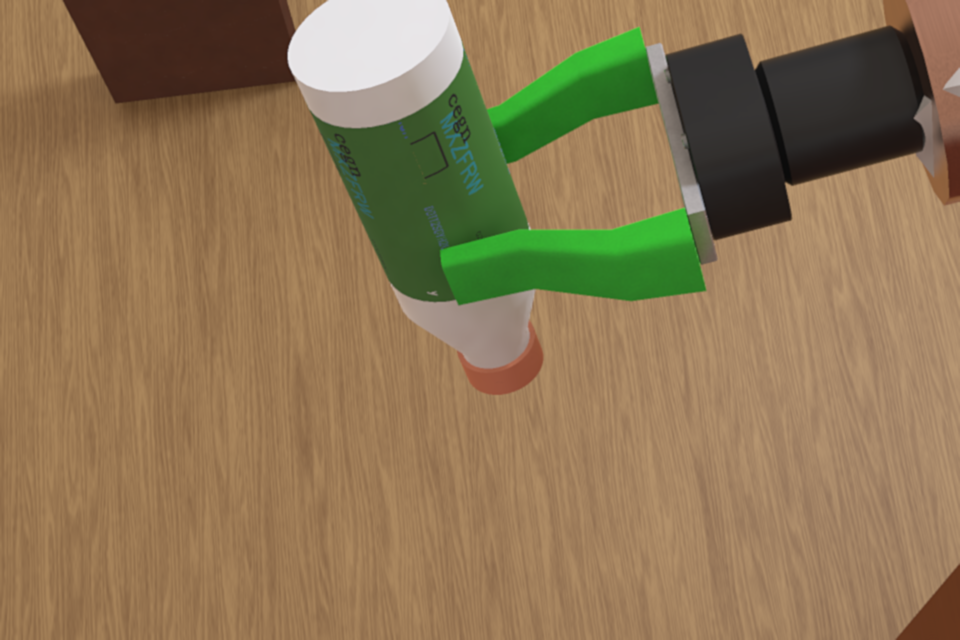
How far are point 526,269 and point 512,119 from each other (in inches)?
2.63

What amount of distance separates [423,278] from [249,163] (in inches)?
49.61

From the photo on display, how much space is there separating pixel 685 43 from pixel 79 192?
2.129ft

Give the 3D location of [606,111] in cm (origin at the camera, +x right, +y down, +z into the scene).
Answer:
(4.5, -7.4, 62.9)

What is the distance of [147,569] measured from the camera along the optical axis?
65.82 inches

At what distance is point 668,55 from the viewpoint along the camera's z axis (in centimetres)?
59.2

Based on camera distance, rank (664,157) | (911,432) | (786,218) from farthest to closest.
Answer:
(664,157) → (911,432) → (786,218)

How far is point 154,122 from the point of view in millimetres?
1847

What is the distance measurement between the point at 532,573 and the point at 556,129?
42.10 inches

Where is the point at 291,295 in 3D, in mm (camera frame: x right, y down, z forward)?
(-189, -25, 1767)

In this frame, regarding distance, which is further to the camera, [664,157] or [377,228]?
[664,157]

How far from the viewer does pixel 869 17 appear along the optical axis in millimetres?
1847

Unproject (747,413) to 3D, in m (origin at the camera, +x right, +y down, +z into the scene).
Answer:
(0.257, 0.090, 1.696)

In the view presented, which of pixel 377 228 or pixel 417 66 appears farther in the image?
pixel 377 228

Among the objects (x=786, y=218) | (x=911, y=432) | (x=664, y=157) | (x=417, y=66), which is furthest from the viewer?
(x=664, y=157)

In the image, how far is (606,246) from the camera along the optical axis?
556 mm

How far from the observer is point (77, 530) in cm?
169.0

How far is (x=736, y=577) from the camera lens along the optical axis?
1.64 m

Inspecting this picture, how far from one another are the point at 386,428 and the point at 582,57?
3.655 ft

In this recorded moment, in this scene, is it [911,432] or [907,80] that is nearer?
[907,80]

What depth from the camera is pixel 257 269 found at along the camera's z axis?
1.78m

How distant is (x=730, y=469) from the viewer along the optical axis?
167.7 centimetres

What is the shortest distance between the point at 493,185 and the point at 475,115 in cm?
2.8
